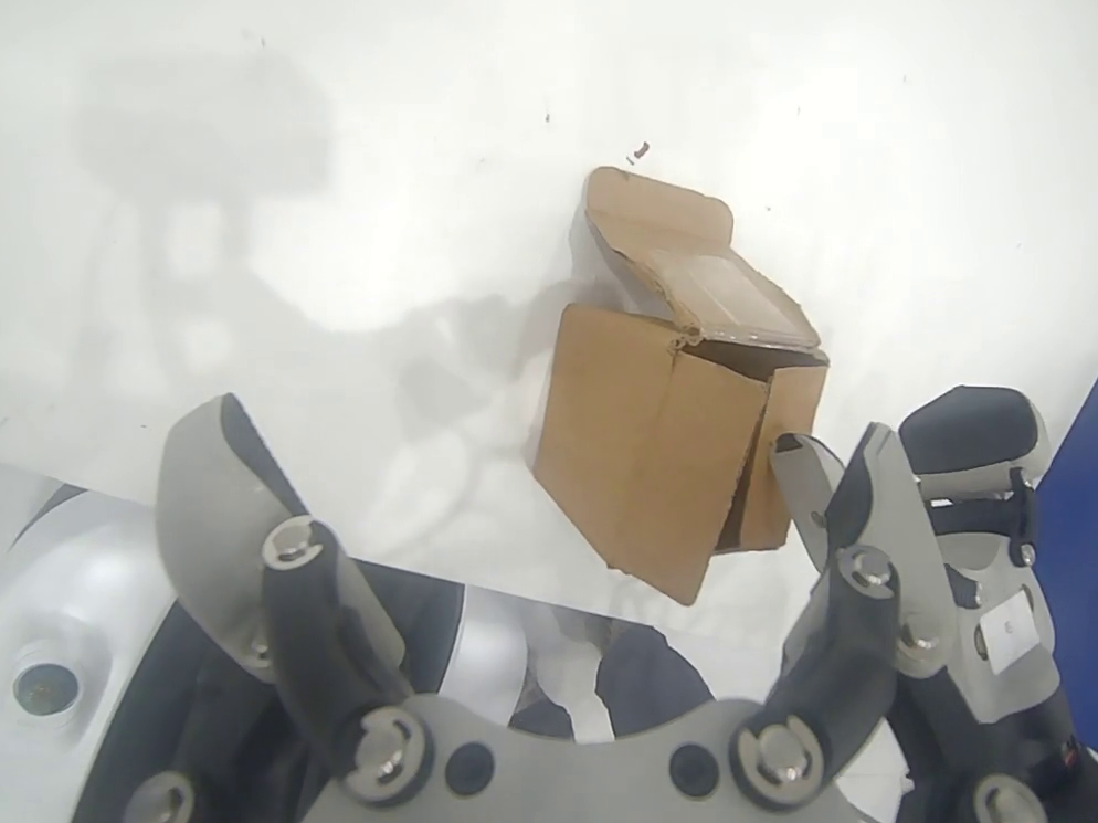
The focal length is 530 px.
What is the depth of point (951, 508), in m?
0.227
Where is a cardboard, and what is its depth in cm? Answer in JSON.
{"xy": [666, 418], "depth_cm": 17.8}
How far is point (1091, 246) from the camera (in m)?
0.409
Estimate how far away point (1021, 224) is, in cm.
35.7
